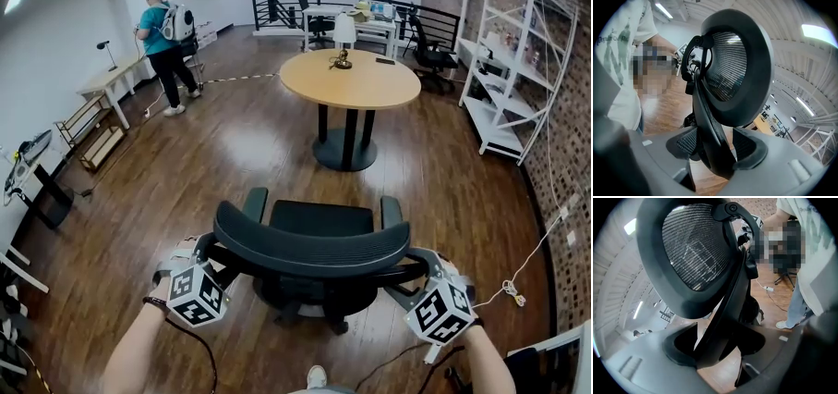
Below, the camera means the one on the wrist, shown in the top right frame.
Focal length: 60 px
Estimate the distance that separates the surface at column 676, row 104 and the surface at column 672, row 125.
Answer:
The distance is about 545 millimetres.
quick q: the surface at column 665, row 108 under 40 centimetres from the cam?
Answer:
nope
